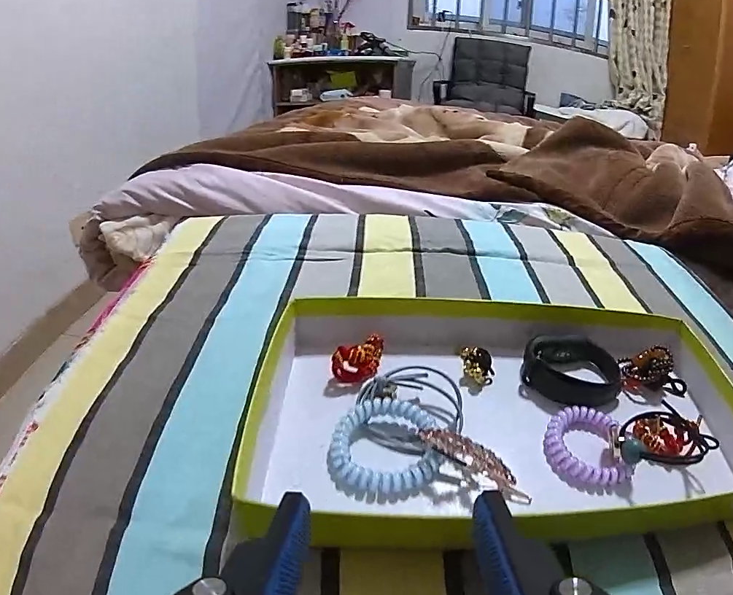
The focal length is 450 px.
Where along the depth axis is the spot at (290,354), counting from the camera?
26.9 centimetres
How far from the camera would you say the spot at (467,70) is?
234.7 centimetres
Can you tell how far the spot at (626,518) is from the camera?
14.8 centimetres
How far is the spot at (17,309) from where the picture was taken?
102.4 centimetres
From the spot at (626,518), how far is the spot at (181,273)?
38.0 centimetres
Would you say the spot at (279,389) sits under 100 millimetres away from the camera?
Nope
